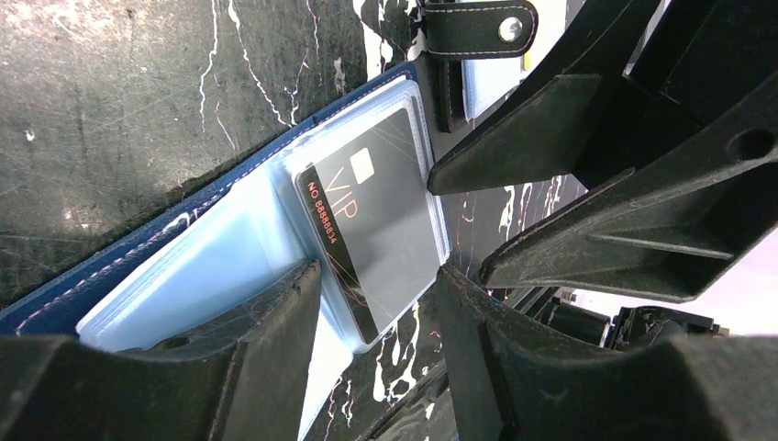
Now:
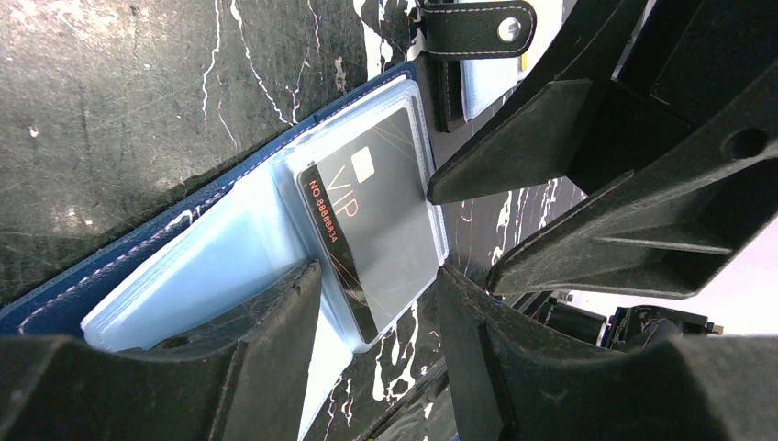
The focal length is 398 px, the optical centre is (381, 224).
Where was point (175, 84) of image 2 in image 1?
[172, 86]
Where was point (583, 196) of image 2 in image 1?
[584, 193]
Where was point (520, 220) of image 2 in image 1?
[523, 219]
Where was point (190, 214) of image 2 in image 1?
[187, 217]
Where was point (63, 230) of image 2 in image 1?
[60, 233]
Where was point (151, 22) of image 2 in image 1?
[148, 25]
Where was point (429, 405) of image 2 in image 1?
[431, 405]
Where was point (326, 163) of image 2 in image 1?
[324, 164]
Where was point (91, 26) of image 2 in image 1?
[87, 29]
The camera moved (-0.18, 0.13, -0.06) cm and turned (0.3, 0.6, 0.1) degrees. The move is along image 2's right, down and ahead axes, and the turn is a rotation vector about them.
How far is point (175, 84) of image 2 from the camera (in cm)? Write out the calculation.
In image 1: (172, 86)
Lens distortion: small
Without the rotation = (172, 86) rotated by (-0.3, -0.6, -0.1) degrees = (167, 88)
Disparity in x = 167 − 175 = -8 px, too small to triangulate
Depth by eye ≈ 10.2 cm
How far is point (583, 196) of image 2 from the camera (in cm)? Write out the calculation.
In image 1: (584, 193)
Lens distortion: small
Without the rotation = (584, 193) rotated by (-0.3, -0.6, -0.1) degrees = (579, 195)
Disparity in x = 579 − 583 = -4 px, too small to triangulate
Depth by eye ≈ 49.3 cm
